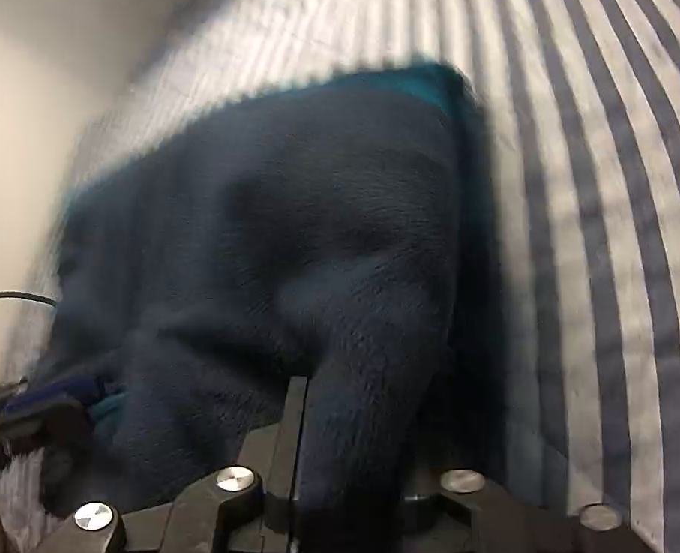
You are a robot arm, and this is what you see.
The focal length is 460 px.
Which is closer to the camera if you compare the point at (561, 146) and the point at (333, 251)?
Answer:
Looks like the point at (333, 251).
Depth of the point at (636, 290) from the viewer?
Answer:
Close to 15.3 centimeters.
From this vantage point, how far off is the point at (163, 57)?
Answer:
It's 63.6 centimeters away.
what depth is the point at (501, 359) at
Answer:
Looks like 17.6 centimeters.
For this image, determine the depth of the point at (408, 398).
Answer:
The depth is 9.6 centimeters.
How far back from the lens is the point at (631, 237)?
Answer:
Looks like 16.2 centimeters.
